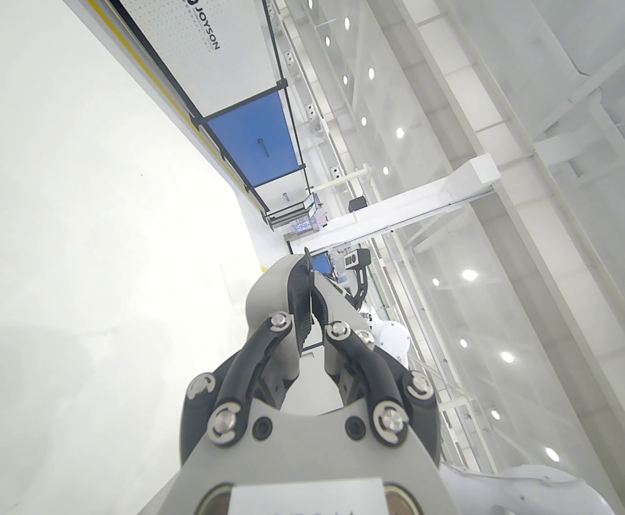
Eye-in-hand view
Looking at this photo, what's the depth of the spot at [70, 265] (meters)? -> 0.19 meters
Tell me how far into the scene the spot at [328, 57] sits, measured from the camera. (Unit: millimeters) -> 4567 millimeters
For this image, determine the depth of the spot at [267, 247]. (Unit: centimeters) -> 337 centimeters
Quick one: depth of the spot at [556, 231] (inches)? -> 84 inches
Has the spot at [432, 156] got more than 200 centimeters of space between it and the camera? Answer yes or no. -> yes
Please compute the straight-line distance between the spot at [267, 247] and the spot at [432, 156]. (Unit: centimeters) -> 274 centimeters
